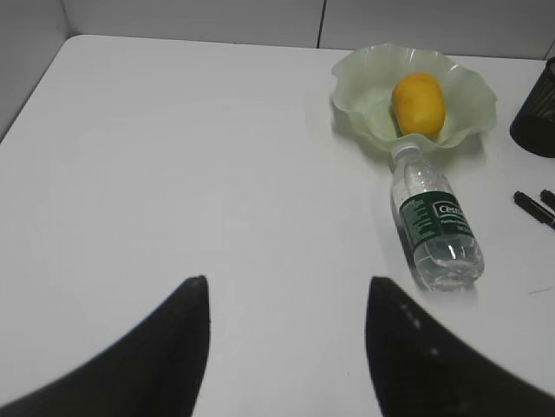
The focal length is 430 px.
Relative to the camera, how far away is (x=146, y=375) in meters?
0.072

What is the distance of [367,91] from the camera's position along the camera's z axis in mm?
605

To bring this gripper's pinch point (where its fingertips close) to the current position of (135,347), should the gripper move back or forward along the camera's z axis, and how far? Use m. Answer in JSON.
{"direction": "back", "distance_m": 0.038}

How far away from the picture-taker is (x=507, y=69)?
2.298 feet

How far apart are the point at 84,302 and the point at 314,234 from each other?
8.61 inches

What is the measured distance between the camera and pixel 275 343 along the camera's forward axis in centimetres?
35.4

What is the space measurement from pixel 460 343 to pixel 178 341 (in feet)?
0.187

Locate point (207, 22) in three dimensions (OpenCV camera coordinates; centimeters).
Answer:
(-10.7, -26.3, 66.1)

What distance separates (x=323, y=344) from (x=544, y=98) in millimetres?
406

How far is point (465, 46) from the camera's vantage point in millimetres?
717

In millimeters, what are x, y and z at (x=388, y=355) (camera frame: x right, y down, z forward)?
(26, 37, 99)

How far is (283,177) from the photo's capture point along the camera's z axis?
48.6 cm

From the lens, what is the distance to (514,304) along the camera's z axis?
1.307 ft

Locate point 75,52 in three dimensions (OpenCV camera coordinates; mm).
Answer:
(-293, -204, 626)

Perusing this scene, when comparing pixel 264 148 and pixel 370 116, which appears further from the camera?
pixel 370 116

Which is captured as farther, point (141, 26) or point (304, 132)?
point (141, 26)

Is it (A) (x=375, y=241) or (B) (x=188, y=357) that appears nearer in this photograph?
(B) (x=188, y=357)

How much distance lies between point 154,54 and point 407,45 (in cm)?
40.5

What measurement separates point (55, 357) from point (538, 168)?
0.561 metres

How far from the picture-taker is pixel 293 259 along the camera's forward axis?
41.1 cm

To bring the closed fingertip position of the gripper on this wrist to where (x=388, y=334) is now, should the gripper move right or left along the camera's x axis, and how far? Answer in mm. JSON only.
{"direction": "right", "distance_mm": 23}

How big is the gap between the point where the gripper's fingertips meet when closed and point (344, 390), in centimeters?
24.8

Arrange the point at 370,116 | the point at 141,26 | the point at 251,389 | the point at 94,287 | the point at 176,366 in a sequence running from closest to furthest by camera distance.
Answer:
the point at 176,366
the point at 251,389
the point at 94,287
the point at 370,116
the point at 141,26

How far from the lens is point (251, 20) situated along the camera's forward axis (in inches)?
26.05

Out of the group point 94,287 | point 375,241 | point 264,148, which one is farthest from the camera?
point 264,148

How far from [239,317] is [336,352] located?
0.085 metres

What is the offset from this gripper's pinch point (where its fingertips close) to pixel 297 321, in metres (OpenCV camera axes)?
(0.014, 0.075, 0.248)
